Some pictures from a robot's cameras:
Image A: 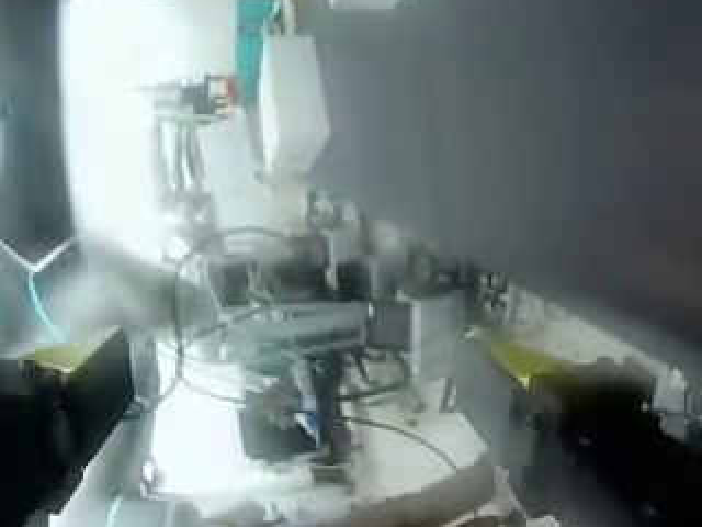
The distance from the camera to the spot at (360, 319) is 2.34 m.
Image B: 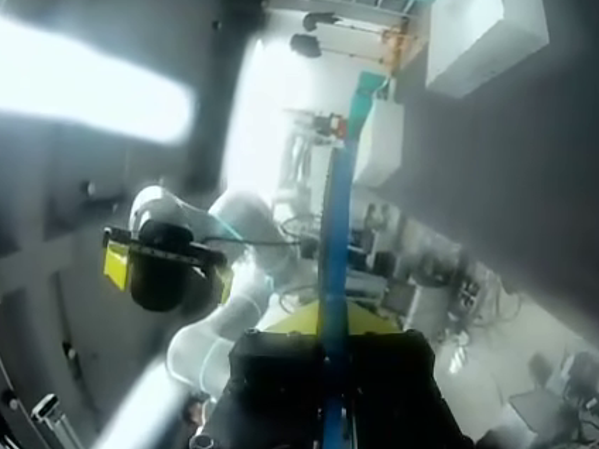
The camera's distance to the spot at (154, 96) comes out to 3.15 m.
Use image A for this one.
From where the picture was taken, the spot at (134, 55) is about 3.89 m away.
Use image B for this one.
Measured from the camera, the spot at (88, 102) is 2.09 m away.
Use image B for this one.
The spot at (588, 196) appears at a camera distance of 0.24 m.
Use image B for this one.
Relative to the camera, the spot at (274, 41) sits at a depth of 4.35 m.
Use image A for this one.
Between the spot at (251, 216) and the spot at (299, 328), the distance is 2.27 m.
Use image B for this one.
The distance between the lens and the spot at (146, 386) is 2.91 m.
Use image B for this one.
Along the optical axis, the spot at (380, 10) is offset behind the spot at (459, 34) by 3.38 m.
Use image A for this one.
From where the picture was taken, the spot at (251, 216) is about 4.29 m away.
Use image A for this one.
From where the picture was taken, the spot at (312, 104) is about 1.18 m away.
